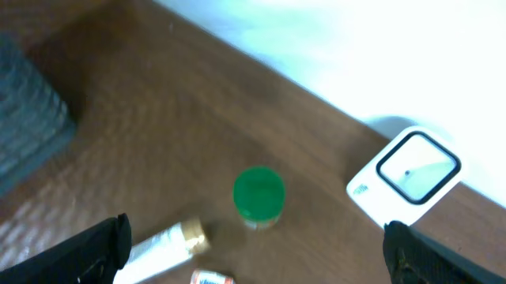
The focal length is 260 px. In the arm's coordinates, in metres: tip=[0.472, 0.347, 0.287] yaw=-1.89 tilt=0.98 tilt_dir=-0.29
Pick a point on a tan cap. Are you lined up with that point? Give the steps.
Tan cap: pixel (195, 239)
Where the gripper would land, going straight down: (260, 279)
Gap right in the image ≈ -0.083 m
Gap up in the image ≈ 0.043 m
Image right, in the arm's axes = (cos(yaw), sin(yaw)) = (cos(-1.89), sin(-1.89)) = (-0.314, -0.949)
Image up, in the arm's axes = (-sin(yaw), cos(yaw)) = (0.949, -0.314)
Move = gap right × image right + gap up × image up = -0.083 × (-0.314, -0.949) + 0.043 × (0.949, -0.314) = (0.067, 0.065) m
New position = tip + move = (0.472, 0.347) + (0.067, 0.065) = (0.539, 0.412) m
Distance to move = √(0.067² + 0.065²) = 0.093 m
Lined up (within 0.02 m)? 0.093 ≥ 0.02, so no
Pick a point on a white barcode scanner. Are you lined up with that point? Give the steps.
White barcode scanner: pixel (412, 173)
Where the gripper would land, going straight down: (260, 279)
Gap right in the image ≈ 0.200 m
Gap up in the image ≈ 0.118 m
Image right, in the arm's axes = (cos(yaw), sin(yaw)) = (cos(-1.89), sin(-1.89)) = (-0.314, -0.949)
Image up, in the arm's axes = (-sin(yaw), cos(yaw)) = (0.949, -0.314)
Move = gap right × image right + gap up × image up = 0.200 × (-0.314, -0.949) + 0.118 × (0.949, -0.314) = (0.049, -0.227) m
New position = tip + move = (0.472, 0.347) + (0.049, -0.227) = (0.521, 0.120) m
Distance to move = √(0.049² + (-0.227)²) = 0.232 m
Lined up (within 0.02 m)? 0.232 ≥ 0.02, so no
